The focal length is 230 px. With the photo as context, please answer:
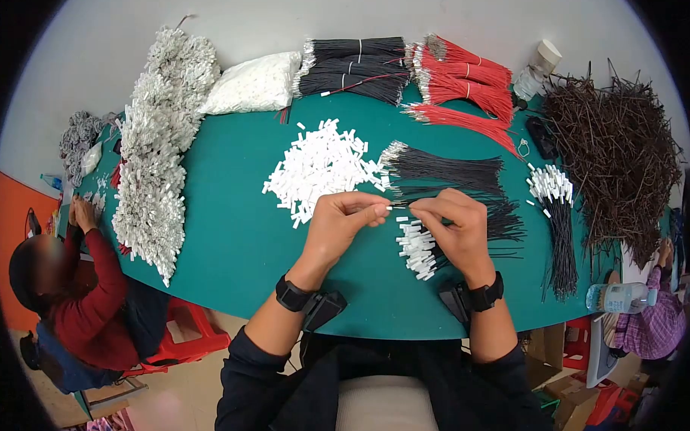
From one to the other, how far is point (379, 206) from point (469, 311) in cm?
21.0

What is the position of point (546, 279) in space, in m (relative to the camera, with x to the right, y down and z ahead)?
(0.393, 0.122, 0.313)

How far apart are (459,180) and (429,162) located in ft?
0.207

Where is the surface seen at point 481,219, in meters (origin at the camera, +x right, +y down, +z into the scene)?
(0.156, 0.004, 0.234)

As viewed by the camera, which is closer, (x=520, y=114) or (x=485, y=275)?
(x=485, y=275)

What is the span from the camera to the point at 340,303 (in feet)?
0.947

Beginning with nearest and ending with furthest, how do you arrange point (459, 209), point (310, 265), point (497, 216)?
point (459, 209) → point (310, 265) → point (497, 216)

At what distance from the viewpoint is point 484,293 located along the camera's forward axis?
0.837ft

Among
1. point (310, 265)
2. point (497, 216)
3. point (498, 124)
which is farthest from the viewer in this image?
point (498, 124)

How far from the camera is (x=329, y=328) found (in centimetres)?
33.8

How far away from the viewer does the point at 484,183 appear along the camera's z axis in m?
0.367

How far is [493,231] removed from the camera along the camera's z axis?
13.78 inches

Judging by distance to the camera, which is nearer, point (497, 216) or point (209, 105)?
point (497, 216)

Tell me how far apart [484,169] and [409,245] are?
0.686 feet

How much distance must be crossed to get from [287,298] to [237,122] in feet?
1.289

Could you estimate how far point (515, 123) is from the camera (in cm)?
39.6

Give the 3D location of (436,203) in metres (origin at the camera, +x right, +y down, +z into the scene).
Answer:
(0.107, -0.014, 0.258)

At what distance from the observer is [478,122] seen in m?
0.394

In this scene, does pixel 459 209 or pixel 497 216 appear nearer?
pixel 459 209

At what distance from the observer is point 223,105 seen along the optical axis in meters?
0.429

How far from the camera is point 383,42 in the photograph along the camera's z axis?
0.409 meters

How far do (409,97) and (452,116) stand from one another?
94 mm

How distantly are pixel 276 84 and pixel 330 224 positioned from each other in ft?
1.081
